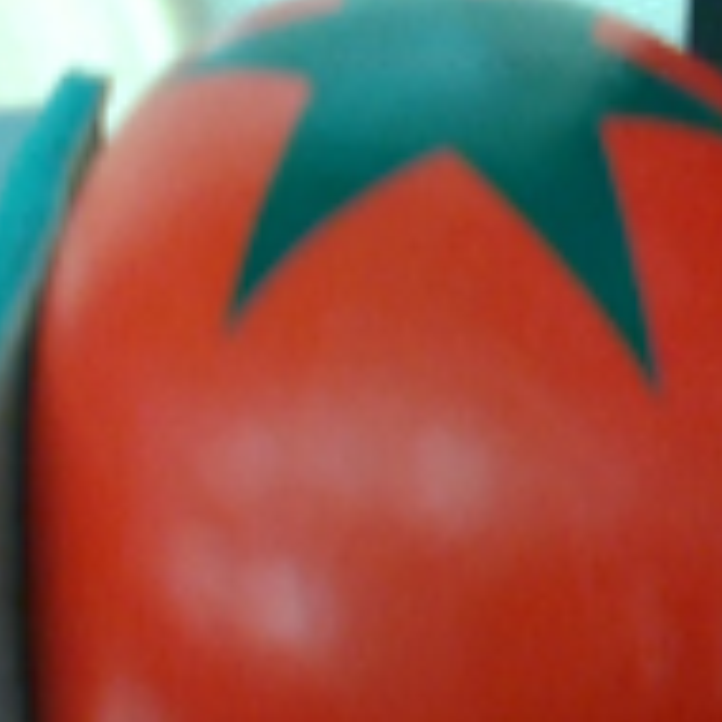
Prompt: The red tomato-like ball at <399, 490> is less than 4 inches from camera, true?
Response: Yes.

Prompt: So how far away from us is pixel <513, 642> in this picture?
Response: 1.9 inches.

Prompt: How far is pixel <307, 657> from me, looking through this camera?
Response: 1.9 inches.

Prompt: Can you tell if pixel <535, 581> is more than 3 inches away from the camera?
Response: No.

Prompt: Say the depth of pixel <513, 657>.
Response: 1.9 inches.

Prompt: What's the depth to pixel <543, 505>?
Response: 1.9 inches.

Prompt: Estimate how far from the lens pixel <604, 353> is.
Response: 2.0 inches.

Prompt: What's the range from the camera to pixel <338, 414>?
Response: 1.9 inches.

